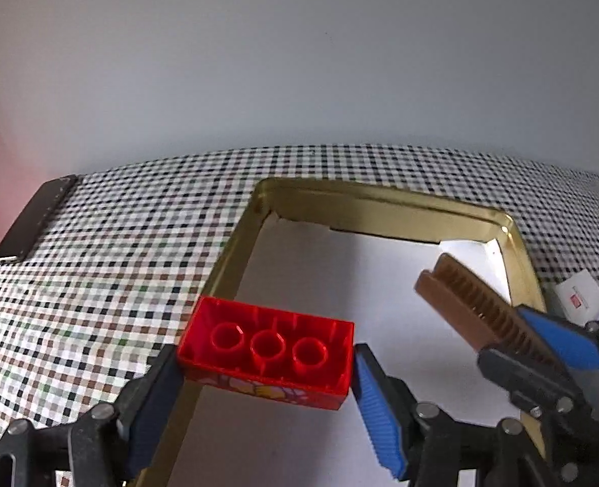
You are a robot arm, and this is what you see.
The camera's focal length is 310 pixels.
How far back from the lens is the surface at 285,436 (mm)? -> about 135 millimetres
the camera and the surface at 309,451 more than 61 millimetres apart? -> yes
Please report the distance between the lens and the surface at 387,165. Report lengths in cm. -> about 32.9 centimetres
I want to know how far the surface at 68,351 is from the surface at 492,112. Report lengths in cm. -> about 52.7 centimetres
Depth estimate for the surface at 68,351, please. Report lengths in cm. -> about 16.7 centimetres
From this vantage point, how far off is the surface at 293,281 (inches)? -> about 8.1 inches
